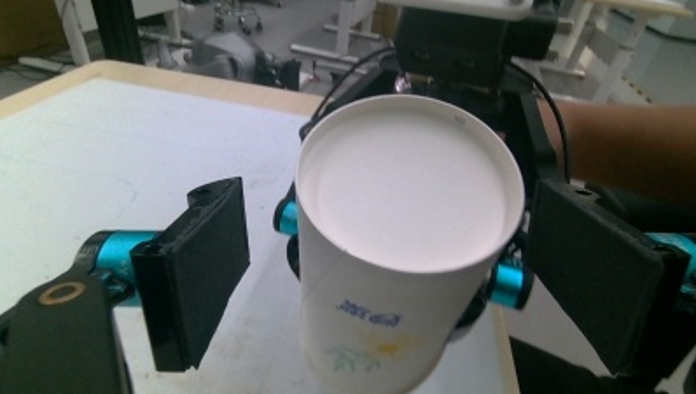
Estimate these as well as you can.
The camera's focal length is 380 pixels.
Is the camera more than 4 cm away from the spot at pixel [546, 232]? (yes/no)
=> yes
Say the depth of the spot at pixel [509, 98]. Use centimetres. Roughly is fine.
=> Approximately 16 cm.
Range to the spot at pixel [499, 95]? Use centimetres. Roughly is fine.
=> Around 16 cm.
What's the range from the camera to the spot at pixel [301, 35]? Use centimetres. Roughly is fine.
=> 307 cm, roughly.
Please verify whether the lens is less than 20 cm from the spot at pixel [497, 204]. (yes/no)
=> yes
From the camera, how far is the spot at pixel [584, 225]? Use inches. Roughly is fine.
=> Approximately 3 in.
